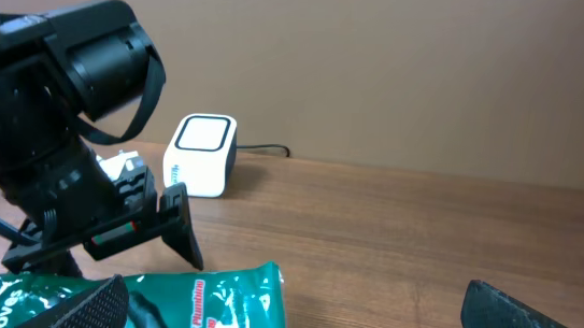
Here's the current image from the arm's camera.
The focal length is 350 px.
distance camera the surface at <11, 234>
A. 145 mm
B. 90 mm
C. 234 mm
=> C.
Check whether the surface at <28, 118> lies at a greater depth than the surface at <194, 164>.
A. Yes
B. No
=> B.
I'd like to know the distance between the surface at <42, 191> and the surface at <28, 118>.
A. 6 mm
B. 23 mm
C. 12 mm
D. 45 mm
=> D.
